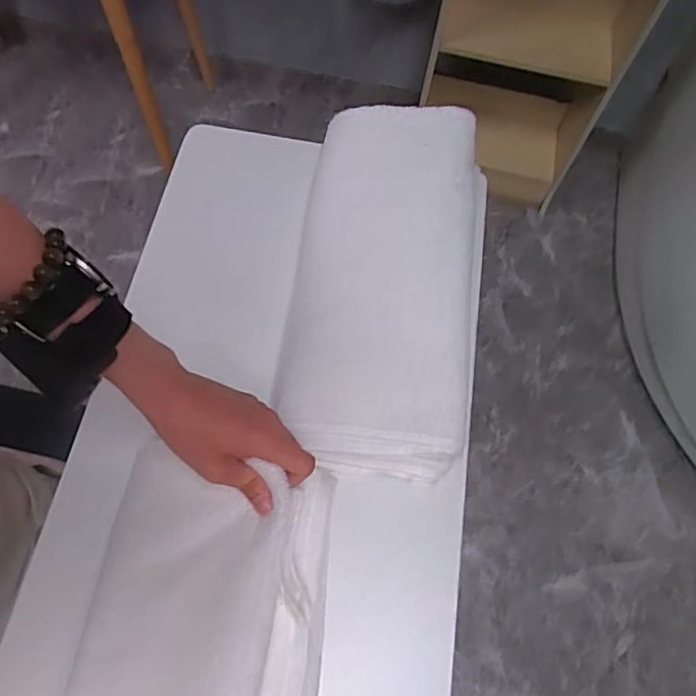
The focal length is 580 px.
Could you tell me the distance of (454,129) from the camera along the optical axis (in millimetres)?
650

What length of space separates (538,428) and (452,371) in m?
0.938

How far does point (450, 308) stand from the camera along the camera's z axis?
569mm

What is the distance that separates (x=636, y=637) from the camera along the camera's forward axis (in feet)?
4.037

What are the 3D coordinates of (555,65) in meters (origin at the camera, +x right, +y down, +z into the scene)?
(0.469, -0.639, 1.304)

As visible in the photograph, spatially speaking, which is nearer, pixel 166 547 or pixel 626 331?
pixel 166 547

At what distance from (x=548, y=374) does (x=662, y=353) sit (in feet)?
0.984

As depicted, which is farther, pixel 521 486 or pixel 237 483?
pixel 521 486

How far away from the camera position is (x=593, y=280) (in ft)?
5.234

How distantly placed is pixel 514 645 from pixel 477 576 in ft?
0.496

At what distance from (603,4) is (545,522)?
1148mm

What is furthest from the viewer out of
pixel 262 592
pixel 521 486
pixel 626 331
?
pixel 626 331

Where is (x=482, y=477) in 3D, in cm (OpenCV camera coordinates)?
(31.7, 30.6, 135.7)

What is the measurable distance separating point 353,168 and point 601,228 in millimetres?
1231

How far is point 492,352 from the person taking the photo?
146.5 centimetres

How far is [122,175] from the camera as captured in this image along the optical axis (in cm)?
161.0

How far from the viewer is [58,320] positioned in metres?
0.375

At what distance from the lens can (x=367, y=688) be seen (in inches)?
20.55

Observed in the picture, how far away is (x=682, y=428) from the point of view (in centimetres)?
141.0

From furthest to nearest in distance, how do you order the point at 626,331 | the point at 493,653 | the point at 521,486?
the point at 626,331, the point at 521,486, the point at 493,653

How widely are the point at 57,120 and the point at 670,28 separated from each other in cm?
168.4

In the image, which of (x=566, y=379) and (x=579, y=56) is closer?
(x=579, y=56)

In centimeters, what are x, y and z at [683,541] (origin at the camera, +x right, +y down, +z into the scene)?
(76.6, 44.2, 131.4)
